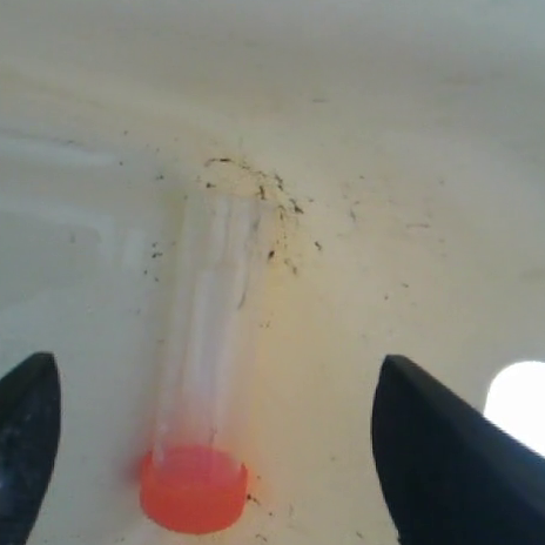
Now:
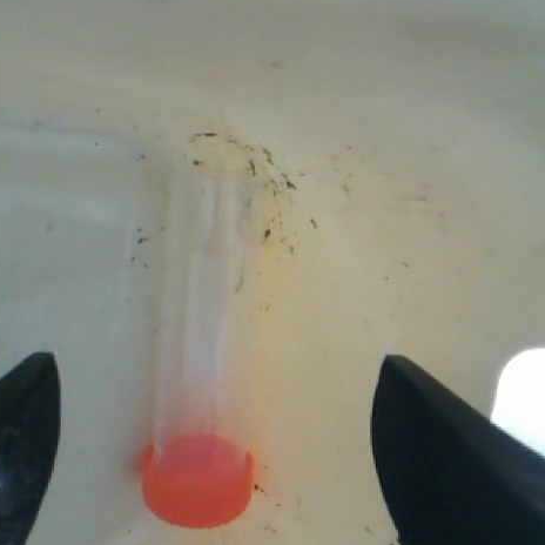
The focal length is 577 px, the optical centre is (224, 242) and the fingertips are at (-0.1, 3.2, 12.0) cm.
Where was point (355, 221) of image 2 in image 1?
[359, 244]
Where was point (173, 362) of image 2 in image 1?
[176, 371]
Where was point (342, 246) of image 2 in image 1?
[345, 267]
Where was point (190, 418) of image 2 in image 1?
[190, 425]
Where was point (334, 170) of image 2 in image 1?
[342, 198]
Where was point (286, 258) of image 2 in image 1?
[288, 278]
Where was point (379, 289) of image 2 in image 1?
[379, 308]
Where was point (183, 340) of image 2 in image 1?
[187, 351]
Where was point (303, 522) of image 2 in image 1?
[295, 530]
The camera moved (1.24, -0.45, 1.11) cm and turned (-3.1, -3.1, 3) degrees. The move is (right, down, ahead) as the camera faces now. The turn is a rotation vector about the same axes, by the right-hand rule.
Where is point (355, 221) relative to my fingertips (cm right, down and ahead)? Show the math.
Same point in image 1: (359, 244)
Lens distortion: small
Without the rotation = (359, 244) rotated by (3.1, 3.1, -3) degrees = (392, 205)
Shift in x = 392 - 355 = 37 px
Pixels from centre = 392 - 224 = 168 px
Depth = (focal length · move right - pixels from centre · move ahead) / shift = (577 · 1.24 - 168 · 1.11) / 37 = (715.48 - 186.48) / 37 = 529 / 37 = 14.3 cm
Right of the camera = (x - centre x) · depth / focal length = (355 - 224) · 14.3 / 577 = 3.2 cm
Down from the camera = (y - centre y) · depth / focal length = (221 - 242) · 14.3 / 577 = -0.5 cm
From the fingertips = (right, down, depth) - fingertips = (3.2, -0.5, 14.3) - (-0.1, 3.2, 12.0) = (3.3, -3.7, 2.3) cm
If I closed now, would that point be between the fingertips? no
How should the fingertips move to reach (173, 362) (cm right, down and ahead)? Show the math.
Same point in image 1: (176, 371)
Lens distortion: small
Without the rotation = (176, 371) rotated by (3.1, 3.1, -3) degrees = (214, 340)
Shift in x = 214 - 173 = 41 px
Pixels from centre = 214 - 224 = -10 px
Depth = (focal length · move right - pixels from centre · move ahead) / shift = (577 · 1.24 - (-10) · 1.11) / 41 = (715.48 - (-11.1)) / 41 = 726.58 / 41 = 17.7 cm
Right of the camera = (x - centre x) · depth / focal length = (173 - 224) · 17.7 / 577 = -1.6 cm
Down from the camera = (y - centre y) · depth / focal length = (362 - 242) · 17.7 / 577 = 3.7 cm
From the fingertips = (right, down, depth) - fingertips = (-1.6, 3.7, 17.7) - (-0.1, 3.2, 12.0) = (-1.5, 0.5, 5.7) cm
If I closed now, would that point be between the fingertips? no
